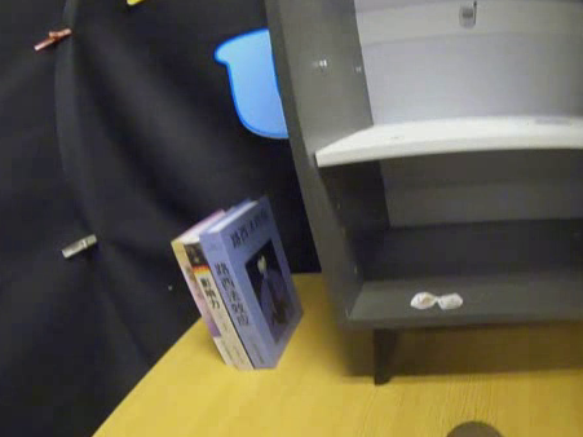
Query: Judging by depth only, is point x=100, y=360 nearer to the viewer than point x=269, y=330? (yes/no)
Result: no
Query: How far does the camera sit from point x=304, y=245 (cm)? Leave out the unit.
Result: 93.6
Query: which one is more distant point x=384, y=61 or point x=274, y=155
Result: point x=274, y=155
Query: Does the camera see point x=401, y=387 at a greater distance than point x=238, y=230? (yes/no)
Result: no
